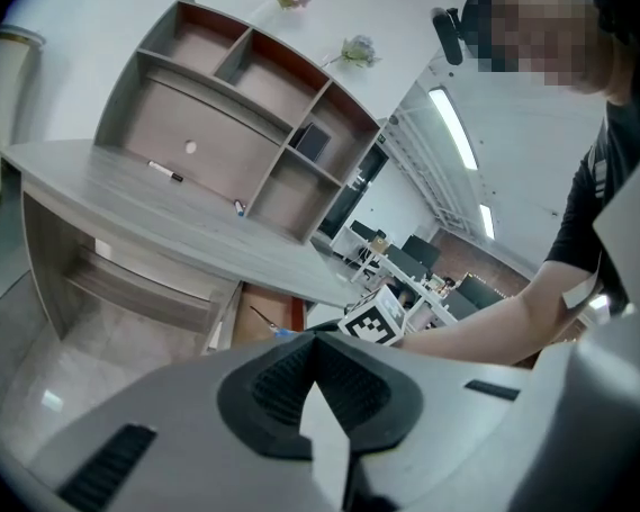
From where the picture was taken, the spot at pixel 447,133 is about 1.8m away.
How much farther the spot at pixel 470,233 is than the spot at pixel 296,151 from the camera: 3.5m.
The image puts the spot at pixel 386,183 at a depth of 3.5m.
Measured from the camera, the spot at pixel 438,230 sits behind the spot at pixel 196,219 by 4.4m.
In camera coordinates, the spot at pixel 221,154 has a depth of 0.5m.
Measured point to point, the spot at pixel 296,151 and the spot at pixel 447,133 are 2.7m apart.
